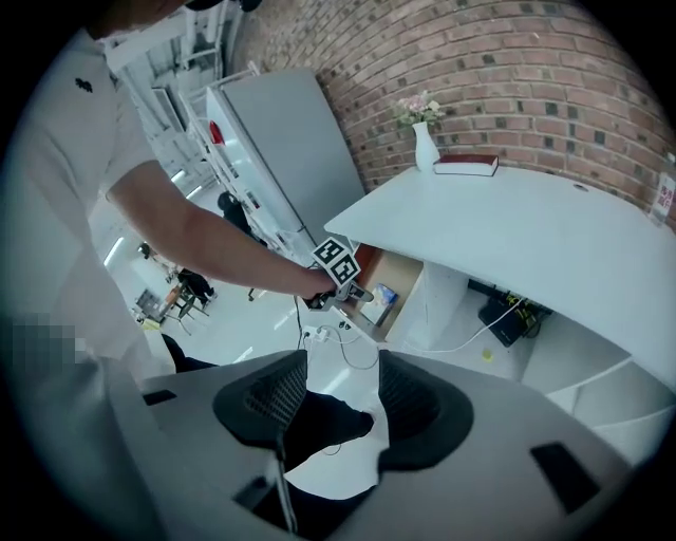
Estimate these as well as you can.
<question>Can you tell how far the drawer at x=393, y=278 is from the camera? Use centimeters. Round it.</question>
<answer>It's 59 cm away.</answer>
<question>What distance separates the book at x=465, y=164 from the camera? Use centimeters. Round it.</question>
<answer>Roughly 42 cm.</answer>
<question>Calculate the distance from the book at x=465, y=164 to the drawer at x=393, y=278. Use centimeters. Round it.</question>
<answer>approx 51 cm</answer>
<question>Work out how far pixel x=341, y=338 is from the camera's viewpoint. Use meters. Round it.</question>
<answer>The camera is 1.09 m from pixel x=341, y=338.</answer>
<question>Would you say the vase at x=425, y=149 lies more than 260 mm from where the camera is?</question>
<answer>Yes.</answer>
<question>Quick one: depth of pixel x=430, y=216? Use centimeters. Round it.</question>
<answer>I'd estimate 37 cm.</answer>
